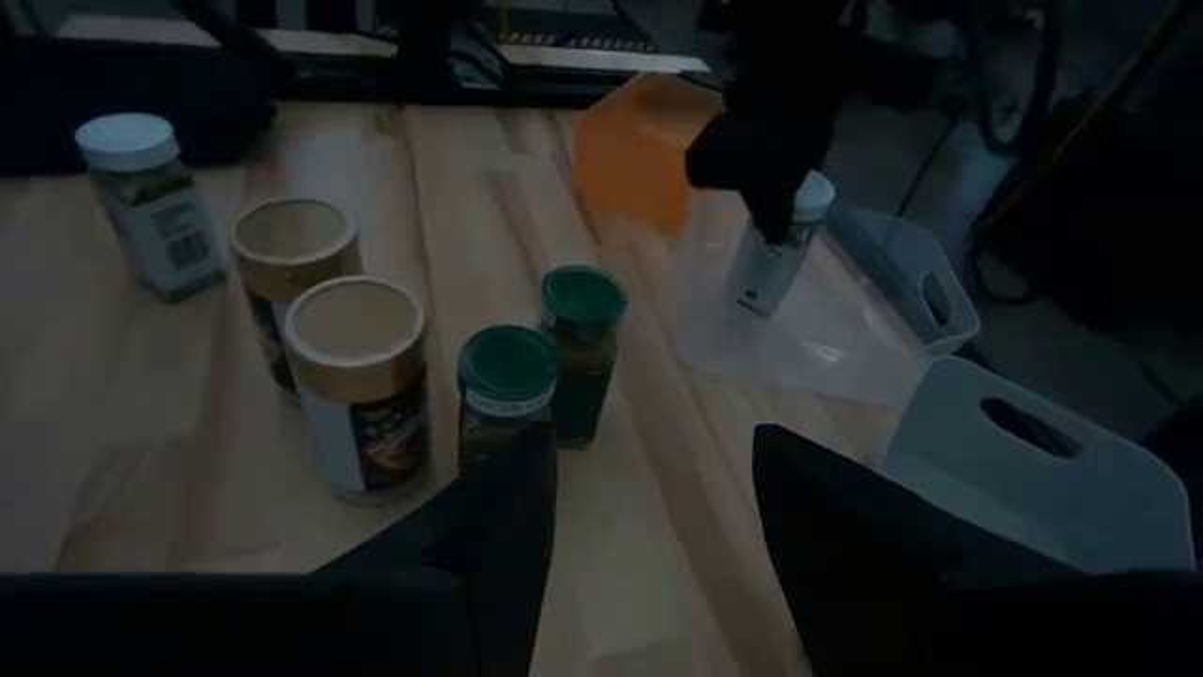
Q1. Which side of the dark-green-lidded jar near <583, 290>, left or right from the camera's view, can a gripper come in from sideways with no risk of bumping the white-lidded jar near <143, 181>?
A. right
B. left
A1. A.

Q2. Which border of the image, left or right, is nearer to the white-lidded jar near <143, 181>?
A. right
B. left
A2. B.

